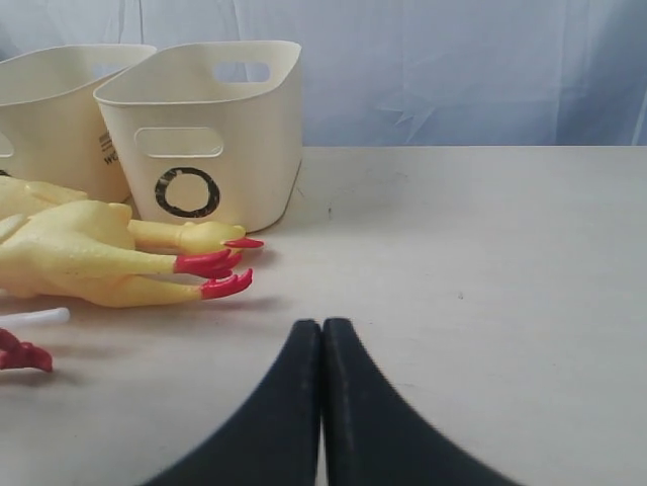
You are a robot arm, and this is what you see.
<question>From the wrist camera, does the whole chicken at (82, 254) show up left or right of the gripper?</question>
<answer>left</answer>
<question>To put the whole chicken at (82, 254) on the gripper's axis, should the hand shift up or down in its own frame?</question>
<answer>down</answer>
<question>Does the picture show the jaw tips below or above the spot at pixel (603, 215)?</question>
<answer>below</answer>
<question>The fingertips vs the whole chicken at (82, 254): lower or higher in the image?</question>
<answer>lower</answer>
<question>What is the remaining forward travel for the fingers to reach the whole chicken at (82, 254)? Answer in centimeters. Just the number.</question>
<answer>24.5</answer>
